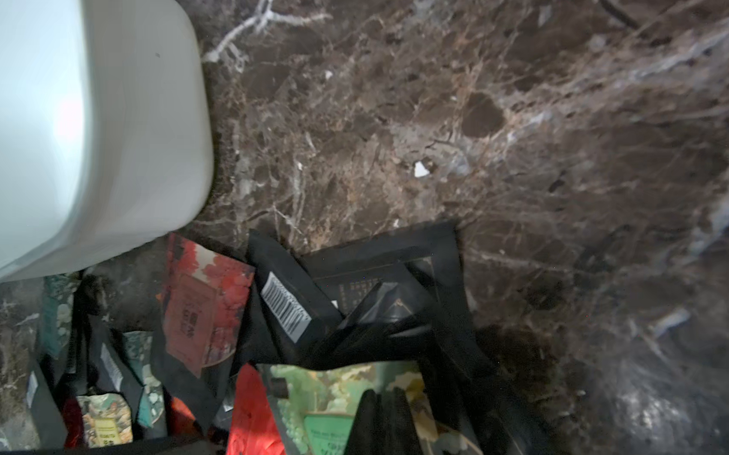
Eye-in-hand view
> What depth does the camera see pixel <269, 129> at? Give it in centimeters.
16.7
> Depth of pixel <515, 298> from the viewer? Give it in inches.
4.1
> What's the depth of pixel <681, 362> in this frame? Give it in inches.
3.2
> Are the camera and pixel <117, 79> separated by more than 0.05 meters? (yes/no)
Yes.
